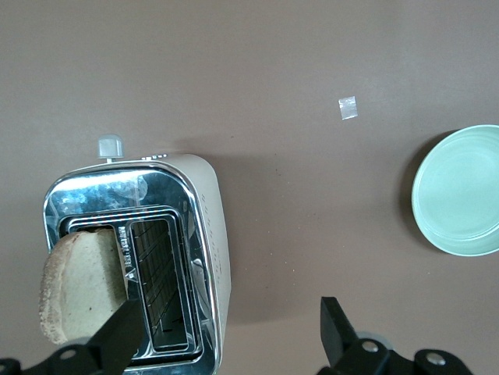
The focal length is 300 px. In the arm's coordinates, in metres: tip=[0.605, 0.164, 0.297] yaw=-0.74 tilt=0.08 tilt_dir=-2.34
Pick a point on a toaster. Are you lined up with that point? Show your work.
Toaster: pixel (160, 201)
Going straight down, the gripper lands at: (245, 197)
Offset right in the picture ≈ -0.073 m
Offset up in the picture ≈ 0.035 m
Picture right, in the arm's axes = (cos(yaw), sin(yaw)) = (cos(-0.74), sin(-0.74)) = (0.738, -0.674)
Picture up, in the arm's axes = (-sin(yaw), cos(yaw)) = (0.674, 0.738)
Move = offset right × picture right + offset up × picture up = -0.073 × (0.738, -0.674) + 0.035 × (0.674, 0.738) = (-0.030, 0.075) m
New position = tip + move = (0.605, 0.164) + (-0.030, 0.075) = (0.575, 0.239) m
Length of the move = √((-0.030)² + 0.075²) = 0.081 m
Lined up (within 0.02 m)? 0.081 ≥ 0.02, so no
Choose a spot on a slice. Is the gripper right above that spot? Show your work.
Slice: pixel (83, 289)
Going straight down, the gripper lands at: (245, 197)
Offset right in the picture ≈ -0.138 m
Offset up in the picture ≈ -0.038 m
Picture right, in the arm's axes = (cos(yaw), sin(yaw)) = (cos(-0.74), sin(-0.74)) = (0.738, -0.674)
Picture up, in the arm's axes = (-sin(yaw), cos(yaw)) = (0.674, 0.738)
Move = offset right × picture right + offset up × picture up = -0.138 × (0.738, -0.674) + (-0.038) × (0.674, 0.738) = (-0.127, 0.065) m
New position = tip + move = (0.605, 0.164) + (-0.127, 0.065) = (0.478, 0.229) m
Length of the move = √((-0.127)² + 0.065²) = 0.143 m
Lined up (within 0.02 m)? 0.143 ≥ 0.02, so no
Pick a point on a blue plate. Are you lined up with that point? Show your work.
Blue plate: pixel (456, 181)
Going straight down, the gripper lands at: (245, 197)
Offset right in the picture ≈ 0.324 m
Offset up in the picture ≈ 0.019 m
Picture right, in the arm's axes = (cos(yaw), sin(yaw)) = (cos(-0.74), sin(-0.74)) = (0.738, -0.674)
Picture up, in the arm's axes = (-sin(yaw), cos(yaw)) = (0.674, 0.738)
Move = offset right × picture right + offset up × picture up = 0.324 × (0.738, -0.674) + 0.019 × (0.674, 0.738) = (0.252, -0.204) m
New position = tip + move = (0.605, 0.164) + (0.252, -0.204) = (0.857, -0.040) m
Length of the move = √(0.252² + (-0.204)²) = 0.324 m
Lined up (within 0.02 m)? 0.324 ≥ 0.02, so no
